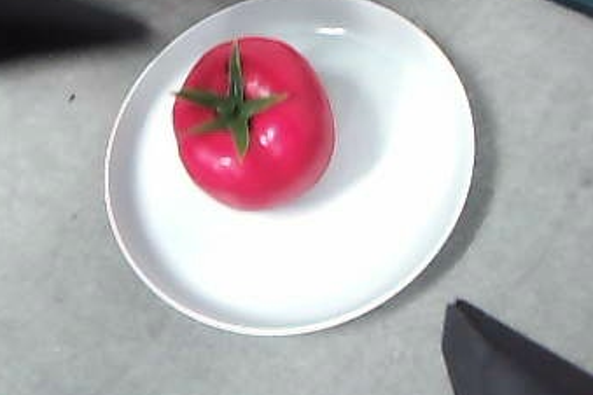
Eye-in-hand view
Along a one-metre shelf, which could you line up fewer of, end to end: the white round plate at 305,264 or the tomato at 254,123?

The white round plate.

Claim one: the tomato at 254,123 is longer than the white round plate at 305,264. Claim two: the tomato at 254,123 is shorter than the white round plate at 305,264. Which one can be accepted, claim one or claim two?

Claim two.

